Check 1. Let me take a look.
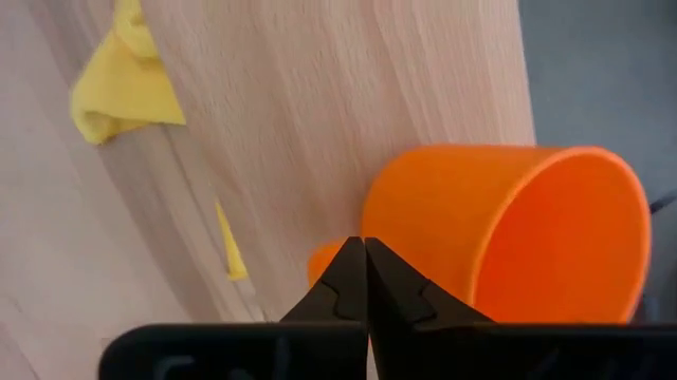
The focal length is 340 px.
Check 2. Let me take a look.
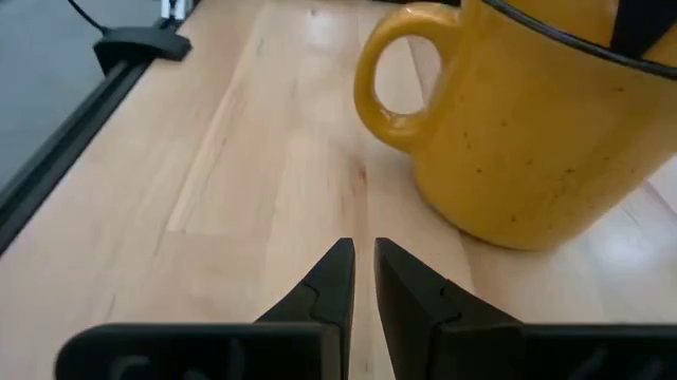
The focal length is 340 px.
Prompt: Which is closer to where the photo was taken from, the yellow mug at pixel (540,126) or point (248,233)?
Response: the yellow mug at pixel (540,126)

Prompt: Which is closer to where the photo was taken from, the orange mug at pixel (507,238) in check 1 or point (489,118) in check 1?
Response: the orange mug at pixel (507,238) in check 1

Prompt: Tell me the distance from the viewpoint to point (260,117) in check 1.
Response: 6.3 inches

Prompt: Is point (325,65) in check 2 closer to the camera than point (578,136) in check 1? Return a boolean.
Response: true

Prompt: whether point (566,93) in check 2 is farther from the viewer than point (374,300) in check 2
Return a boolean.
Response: false

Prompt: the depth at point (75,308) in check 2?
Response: 4.9 inches

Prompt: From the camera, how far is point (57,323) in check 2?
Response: 4.7 inches

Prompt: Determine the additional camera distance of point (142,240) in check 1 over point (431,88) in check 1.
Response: 3.4 inches

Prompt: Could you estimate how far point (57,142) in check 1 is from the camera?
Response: 9.8 inches

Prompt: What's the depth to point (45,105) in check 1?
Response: 9.6 inches

